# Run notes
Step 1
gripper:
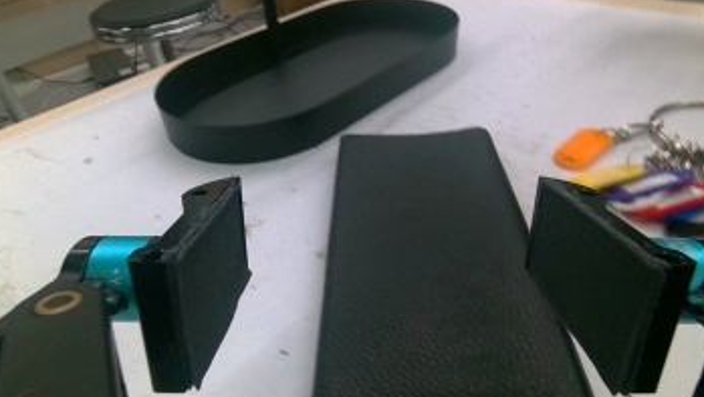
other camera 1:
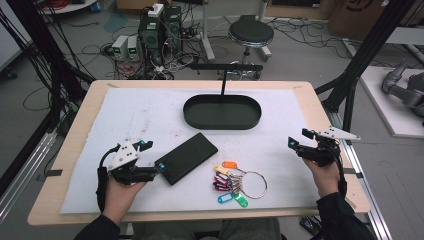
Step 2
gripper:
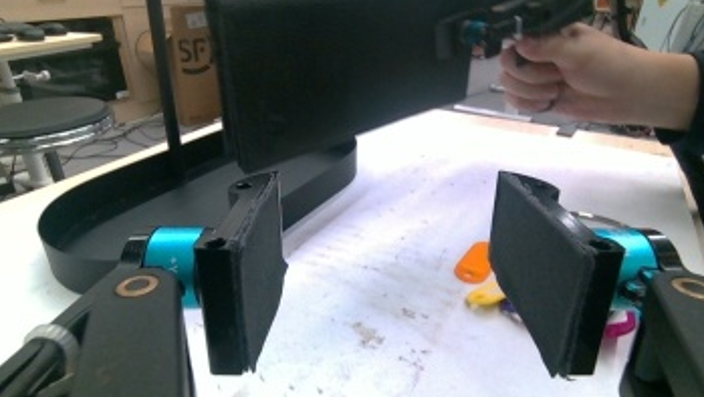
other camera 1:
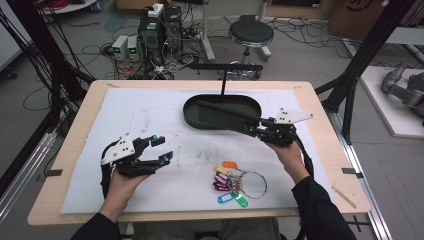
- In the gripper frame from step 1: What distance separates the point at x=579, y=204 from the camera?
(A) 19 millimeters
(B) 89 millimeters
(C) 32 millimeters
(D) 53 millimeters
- B
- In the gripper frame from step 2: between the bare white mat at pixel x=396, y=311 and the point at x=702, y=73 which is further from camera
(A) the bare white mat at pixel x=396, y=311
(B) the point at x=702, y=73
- B
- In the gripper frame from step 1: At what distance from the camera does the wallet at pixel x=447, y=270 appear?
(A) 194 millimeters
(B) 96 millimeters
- A
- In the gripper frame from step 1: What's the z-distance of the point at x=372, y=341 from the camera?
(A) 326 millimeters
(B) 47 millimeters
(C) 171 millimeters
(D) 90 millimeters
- C
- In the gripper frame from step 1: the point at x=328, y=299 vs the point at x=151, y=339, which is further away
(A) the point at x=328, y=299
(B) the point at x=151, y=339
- A
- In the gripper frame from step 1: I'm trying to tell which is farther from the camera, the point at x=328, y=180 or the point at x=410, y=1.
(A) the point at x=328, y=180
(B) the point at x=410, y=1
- B
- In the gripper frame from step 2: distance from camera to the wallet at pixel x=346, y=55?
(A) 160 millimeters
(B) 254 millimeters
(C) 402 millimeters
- B
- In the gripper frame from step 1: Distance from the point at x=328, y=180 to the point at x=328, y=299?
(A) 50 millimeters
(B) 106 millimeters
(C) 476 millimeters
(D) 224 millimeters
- B
